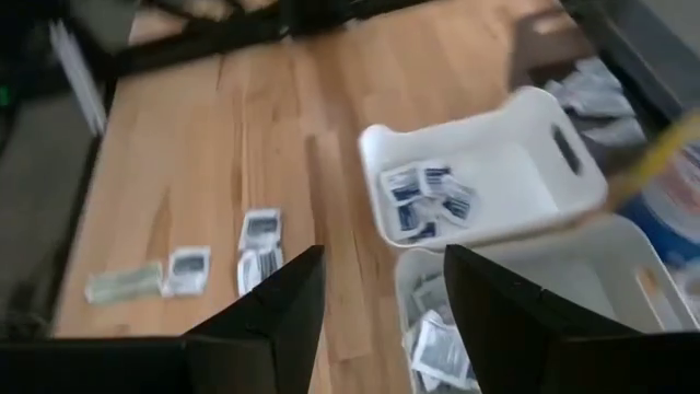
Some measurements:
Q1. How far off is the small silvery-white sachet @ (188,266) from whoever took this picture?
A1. 40.7 cm

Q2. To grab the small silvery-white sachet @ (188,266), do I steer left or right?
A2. left

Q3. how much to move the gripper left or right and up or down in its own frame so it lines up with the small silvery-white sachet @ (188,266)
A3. 20.4 cm left; 16.2 cm down

